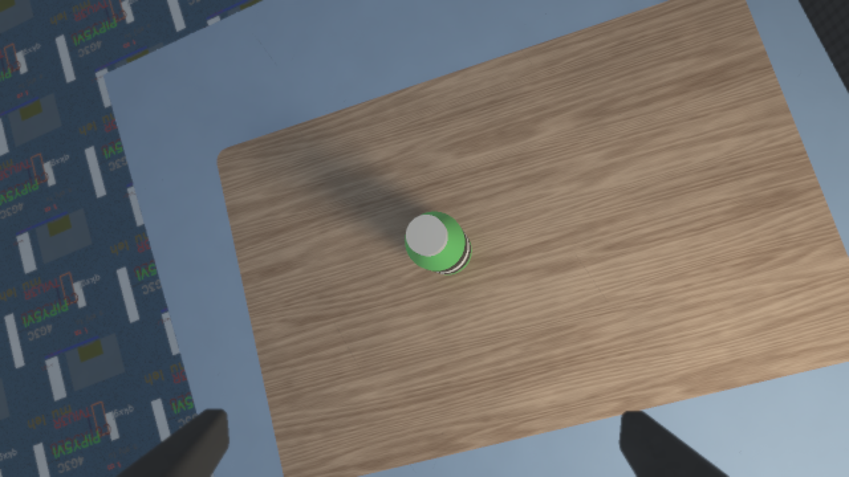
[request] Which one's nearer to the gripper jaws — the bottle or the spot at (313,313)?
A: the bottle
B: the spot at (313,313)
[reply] A
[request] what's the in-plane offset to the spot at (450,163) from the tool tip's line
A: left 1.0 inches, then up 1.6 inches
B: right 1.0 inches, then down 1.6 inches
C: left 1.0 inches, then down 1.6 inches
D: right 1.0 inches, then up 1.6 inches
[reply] D
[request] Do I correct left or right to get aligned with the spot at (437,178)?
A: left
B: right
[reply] B
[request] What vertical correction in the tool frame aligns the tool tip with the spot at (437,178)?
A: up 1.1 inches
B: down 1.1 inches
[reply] A
